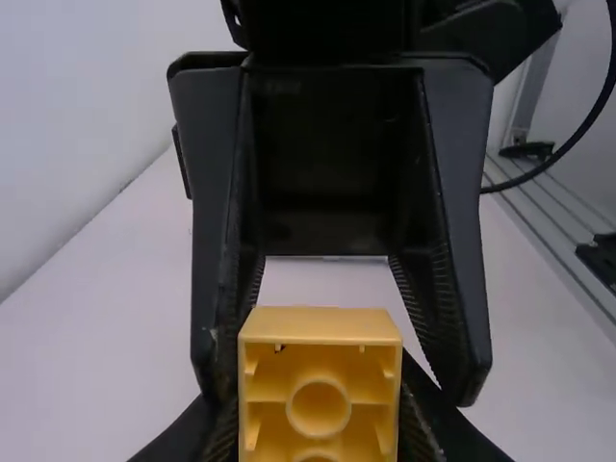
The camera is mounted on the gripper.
The distance from the camera to the point at (536, 360) is 0.37 metres.
As far as I can tell, the point at (366, 116) is 0.11 metres from the camera.
The camera's distance to the point at (57, 278) is greater than its distance to the point at (526, 440) by 0.15 metres.
The point at (426, 318) has a depth from the camera of 0.09 metres.
The estimated depth of the point at (200, 109) from the camera is 0.09 metres.
